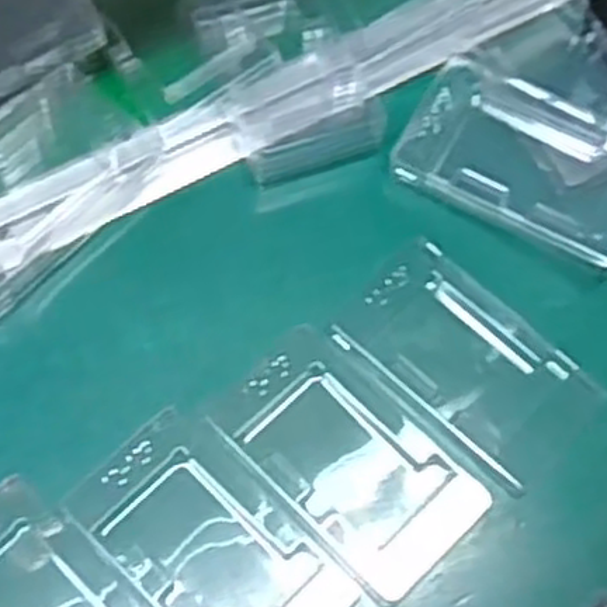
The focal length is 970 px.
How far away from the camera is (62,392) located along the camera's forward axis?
1.526ft

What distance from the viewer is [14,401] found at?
461 millimetres

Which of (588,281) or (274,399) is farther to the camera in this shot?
(588,281)

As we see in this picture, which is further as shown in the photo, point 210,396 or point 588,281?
point 588,281

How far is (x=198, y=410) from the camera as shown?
1.517 feet

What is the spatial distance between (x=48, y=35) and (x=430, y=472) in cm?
30.1

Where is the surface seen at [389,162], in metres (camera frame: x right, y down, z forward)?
(0.046, -0.075, 0.537)

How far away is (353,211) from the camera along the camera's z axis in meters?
0.522

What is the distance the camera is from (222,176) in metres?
0.525

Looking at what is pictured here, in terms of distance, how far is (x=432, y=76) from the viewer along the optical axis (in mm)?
552

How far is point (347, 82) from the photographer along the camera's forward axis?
1.833 ft

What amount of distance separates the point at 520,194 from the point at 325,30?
144 millimetres

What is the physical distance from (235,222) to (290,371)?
0.089 metres

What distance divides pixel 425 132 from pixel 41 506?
277mm

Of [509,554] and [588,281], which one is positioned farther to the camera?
[588,281]

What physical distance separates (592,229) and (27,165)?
0.296 metres

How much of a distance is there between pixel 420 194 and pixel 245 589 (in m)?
0.231

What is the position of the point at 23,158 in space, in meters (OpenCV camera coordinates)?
(-0.149, -0.077, 0.519)

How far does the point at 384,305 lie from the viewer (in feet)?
1.631

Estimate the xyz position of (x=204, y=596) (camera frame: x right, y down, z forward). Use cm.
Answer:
(-4.5, 13.3, 42.6)

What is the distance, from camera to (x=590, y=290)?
1.692 ft
